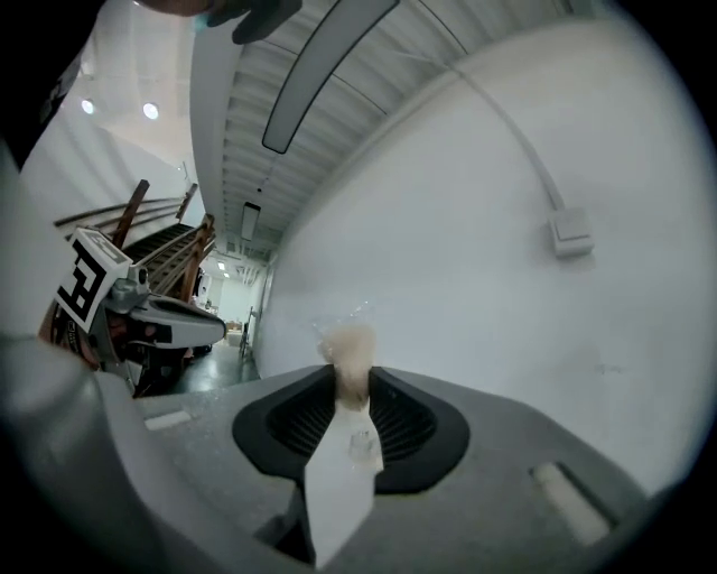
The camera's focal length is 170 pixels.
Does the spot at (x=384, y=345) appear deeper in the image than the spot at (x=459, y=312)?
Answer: yes
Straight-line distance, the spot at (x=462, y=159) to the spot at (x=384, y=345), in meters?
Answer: 0.683 metres or so.
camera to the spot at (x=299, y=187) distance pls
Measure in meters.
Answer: About 1.830 metres.
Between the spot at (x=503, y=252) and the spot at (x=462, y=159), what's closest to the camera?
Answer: the spot at (x=503, y=252)
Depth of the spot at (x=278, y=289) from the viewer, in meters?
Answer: About 2.191 metres from the camera.
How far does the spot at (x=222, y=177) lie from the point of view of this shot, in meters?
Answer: That's 1.562 metres.
